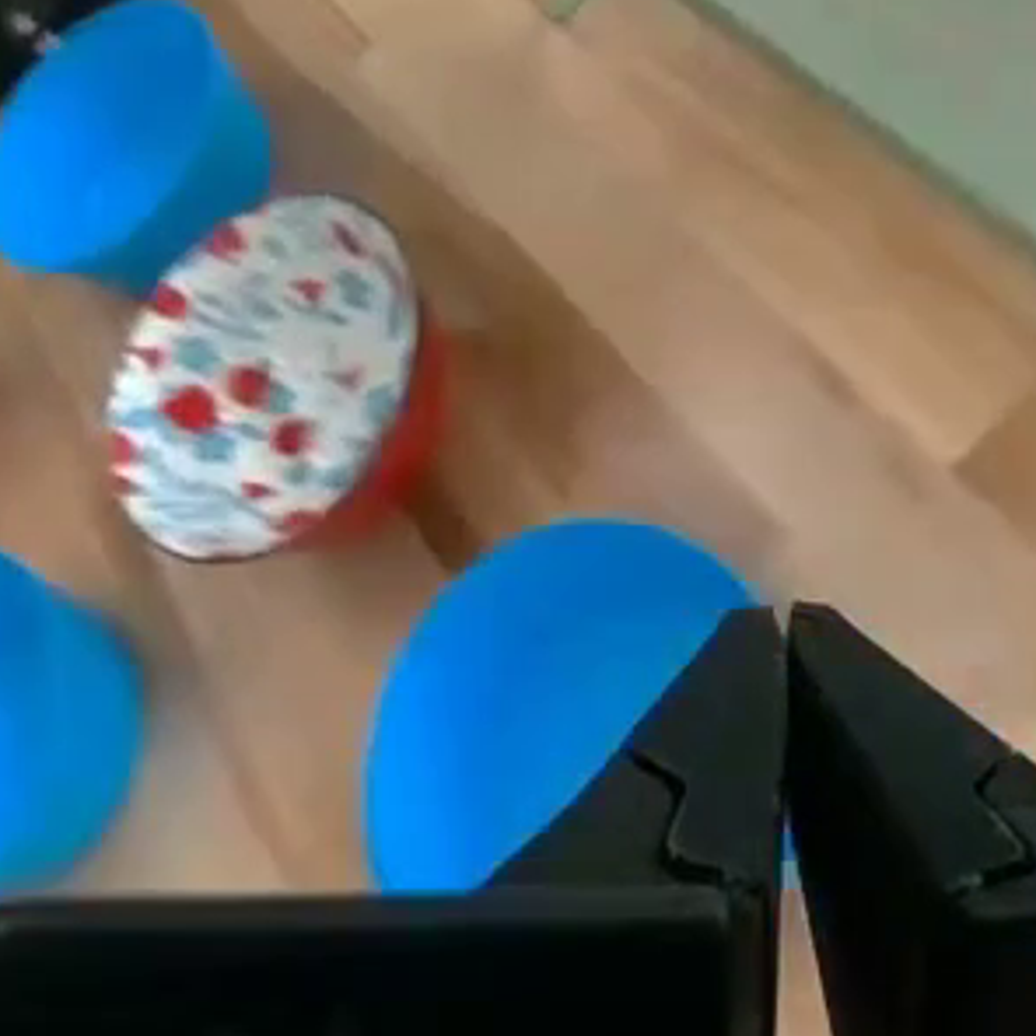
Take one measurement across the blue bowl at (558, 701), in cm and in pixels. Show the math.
True span ≈ 11.2 cm
Opposite edges: (364, 847), (663, 528)
Apparent span = √((663 - 364)² + (847 - 528)²) = 437 px
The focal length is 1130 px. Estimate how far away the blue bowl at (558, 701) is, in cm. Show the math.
Depth = focal length · true span / apparent span = 1130 · 11.2 / 437 = 29.0 cm
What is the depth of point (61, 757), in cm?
34.8
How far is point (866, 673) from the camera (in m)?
0.088
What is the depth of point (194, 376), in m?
0.385
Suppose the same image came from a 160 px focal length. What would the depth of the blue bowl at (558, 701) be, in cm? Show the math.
Depth = focal length · true span / apparent span = 160 · 11.2 / 437 = 4.1 cm
